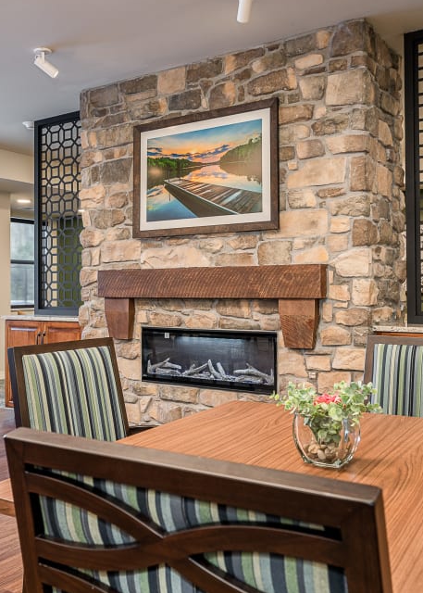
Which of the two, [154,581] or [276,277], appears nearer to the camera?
[154,581]

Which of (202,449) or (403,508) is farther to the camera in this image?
(202,449)

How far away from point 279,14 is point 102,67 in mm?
1393

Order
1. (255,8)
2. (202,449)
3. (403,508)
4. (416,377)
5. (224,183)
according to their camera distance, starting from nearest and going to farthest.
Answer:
(403,508), (202,449), (416,377), (255,8), (224,183)

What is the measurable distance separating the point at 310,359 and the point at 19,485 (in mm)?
2916

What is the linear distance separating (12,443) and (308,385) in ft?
2.62

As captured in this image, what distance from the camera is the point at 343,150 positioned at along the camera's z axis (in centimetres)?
344

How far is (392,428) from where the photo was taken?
170 centimetres

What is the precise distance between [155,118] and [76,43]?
28.5 inches

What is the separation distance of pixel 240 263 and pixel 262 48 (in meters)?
1.35

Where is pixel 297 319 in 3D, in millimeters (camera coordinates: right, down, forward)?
(507, 134, 3531)

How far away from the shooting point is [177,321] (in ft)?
13.5

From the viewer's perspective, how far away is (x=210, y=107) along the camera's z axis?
3967 mm

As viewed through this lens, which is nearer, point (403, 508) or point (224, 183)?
point (403, 508)

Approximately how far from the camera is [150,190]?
4251mm

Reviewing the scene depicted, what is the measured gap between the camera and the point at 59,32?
362 centimetres

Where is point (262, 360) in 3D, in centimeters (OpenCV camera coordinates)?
(32, 40, 377)

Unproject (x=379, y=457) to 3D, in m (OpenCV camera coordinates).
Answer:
(0.39, 0.38, 1.40)

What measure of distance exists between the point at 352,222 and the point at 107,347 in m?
1.87

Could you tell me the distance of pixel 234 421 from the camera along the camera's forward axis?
1776 mm

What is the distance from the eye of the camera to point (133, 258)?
4.35 metres

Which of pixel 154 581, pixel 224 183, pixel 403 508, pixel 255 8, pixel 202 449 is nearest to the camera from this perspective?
pixel 154 581

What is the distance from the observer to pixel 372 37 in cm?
350
